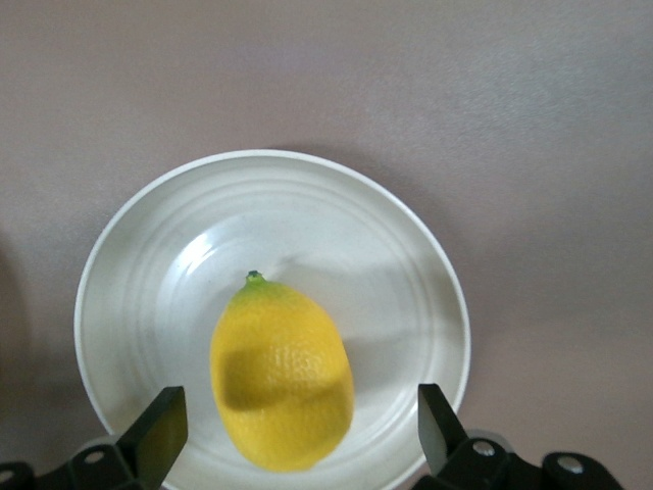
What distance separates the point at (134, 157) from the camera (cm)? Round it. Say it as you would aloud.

twenty-one centimetres

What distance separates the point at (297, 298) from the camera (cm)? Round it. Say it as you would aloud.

eighteen centimetres

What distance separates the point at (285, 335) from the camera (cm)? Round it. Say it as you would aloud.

seventeen centimetres

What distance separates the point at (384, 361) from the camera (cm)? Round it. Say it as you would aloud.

twenty-one centimetres

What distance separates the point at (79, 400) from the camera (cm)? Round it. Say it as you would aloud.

twenty-four centimetres

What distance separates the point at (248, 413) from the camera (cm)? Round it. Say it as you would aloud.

sixteen centimetres

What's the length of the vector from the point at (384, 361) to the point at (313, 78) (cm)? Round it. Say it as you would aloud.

fifteen centimetres

